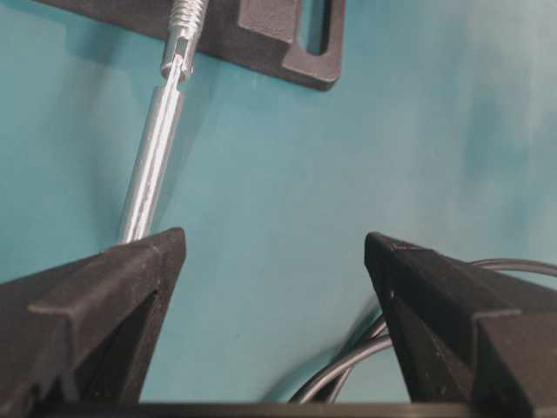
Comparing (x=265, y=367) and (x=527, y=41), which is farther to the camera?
(x=527, y=41)

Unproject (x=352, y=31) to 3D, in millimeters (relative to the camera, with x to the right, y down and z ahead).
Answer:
(46, -94, 299)

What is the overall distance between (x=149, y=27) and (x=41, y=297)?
176mm

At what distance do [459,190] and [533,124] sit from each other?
81mm

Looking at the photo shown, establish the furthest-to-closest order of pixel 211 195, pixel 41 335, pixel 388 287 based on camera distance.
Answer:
pixel 211 195 → pixel 388 287 → pixel 41 335

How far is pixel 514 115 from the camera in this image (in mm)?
324

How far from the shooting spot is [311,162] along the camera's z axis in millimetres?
259

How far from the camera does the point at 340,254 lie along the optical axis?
24.8 cm

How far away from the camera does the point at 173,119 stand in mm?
204

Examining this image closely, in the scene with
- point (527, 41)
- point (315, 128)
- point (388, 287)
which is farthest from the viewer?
point (527, 41)

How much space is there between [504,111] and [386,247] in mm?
215

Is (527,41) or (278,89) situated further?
(527,41)

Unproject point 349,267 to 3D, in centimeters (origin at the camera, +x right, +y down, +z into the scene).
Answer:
(3.6, 2.8, 24.7)

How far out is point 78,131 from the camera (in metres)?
0.222

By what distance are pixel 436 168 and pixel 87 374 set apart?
0.704 feet

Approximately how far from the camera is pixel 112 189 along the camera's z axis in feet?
0.719

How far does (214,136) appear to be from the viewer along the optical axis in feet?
0.805

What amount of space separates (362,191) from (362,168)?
0.039 ft

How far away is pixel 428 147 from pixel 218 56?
0.389ft

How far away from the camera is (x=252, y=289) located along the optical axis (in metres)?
0.227

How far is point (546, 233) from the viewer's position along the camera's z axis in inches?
11.81

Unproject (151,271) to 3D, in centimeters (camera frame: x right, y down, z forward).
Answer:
(-2.8, 1.6, 13.3)

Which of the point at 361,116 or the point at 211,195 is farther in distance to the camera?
the point at 361,116
